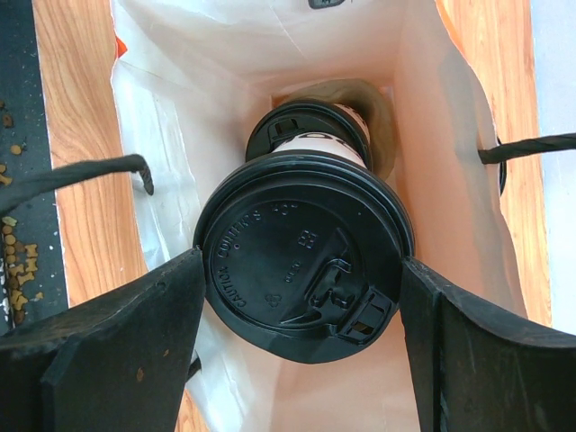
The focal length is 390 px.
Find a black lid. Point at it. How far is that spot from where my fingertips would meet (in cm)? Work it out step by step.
Where the fingertips would meet: pixel (301, 260), depth ≈ 14.9 cm
Black lid: pixel (305, 236), depth ≈ 13.7 cm
Forward = object depth - fingertip depth = 13.7 - 14.9 = -1.2 cm
Right of the fingertips ≈ 0.2 cm
Down from the fingertips ≈ -1.0 cm
Total distance = √(forward² + right² + down²) = √((-1.2)² + 0.2² + (-1.0)²) = 1.6 cm
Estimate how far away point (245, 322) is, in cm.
14.5
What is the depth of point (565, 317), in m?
0.66
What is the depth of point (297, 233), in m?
0.14
